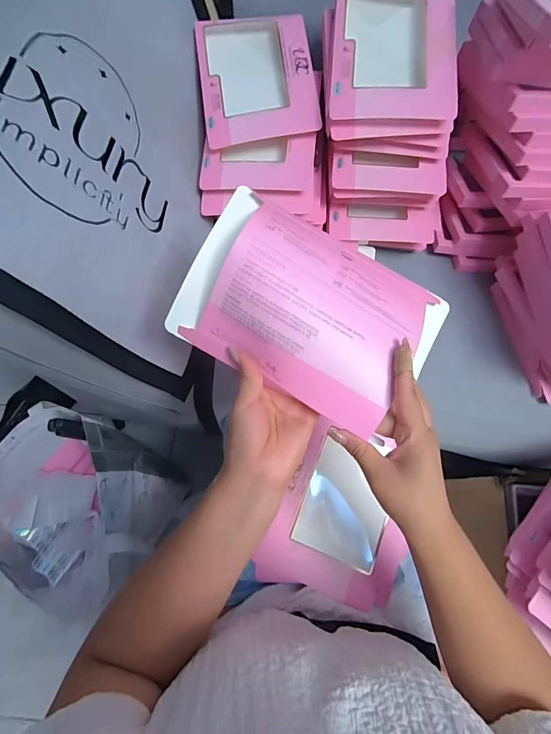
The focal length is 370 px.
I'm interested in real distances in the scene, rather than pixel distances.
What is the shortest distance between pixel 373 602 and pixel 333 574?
55mm

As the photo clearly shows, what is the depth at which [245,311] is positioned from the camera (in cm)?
30.9

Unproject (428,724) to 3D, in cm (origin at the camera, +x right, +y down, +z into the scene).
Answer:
(9.0, 21.0, 21.8)

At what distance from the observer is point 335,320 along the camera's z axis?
1.007 feet

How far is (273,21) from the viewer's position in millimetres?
553

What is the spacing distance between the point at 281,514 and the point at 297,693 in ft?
0.816

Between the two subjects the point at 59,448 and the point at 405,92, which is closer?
the point at 405,92

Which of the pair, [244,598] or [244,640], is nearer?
[244,640]

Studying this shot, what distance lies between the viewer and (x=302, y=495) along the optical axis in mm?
486

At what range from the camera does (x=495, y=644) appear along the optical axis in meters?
0.283

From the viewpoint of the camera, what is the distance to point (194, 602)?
0.985 feet

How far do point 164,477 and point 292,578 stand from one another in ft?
1.399

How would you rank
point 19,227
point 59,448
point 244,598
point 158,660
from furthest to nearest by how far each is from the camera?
point 59,448
point 244,598
point 19,227
point 158,660

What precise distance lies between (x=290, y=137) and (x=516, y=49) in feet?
0.910

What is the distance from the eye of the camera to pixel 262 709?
21.8 cm

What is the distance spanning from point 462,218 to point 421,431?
47.6 centimetres

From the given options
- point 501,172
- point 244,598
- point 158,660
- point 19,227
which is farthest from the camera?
point 501,172

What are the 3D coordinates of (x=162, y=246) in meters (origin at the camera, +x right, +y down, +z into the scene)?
(-0.141, -0.150, 0.464)

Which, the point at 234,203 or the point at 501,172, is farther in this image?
the point at 501,172

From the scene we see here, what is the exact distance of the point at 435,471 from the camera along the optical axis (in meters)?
0.300

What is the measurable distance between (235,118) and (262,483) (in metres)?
0.497

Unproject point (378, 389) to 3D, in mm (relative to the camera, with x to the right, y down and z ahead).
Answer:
(86, 19, 311)

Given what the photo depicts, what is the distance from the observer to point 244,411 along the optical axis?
0.313m
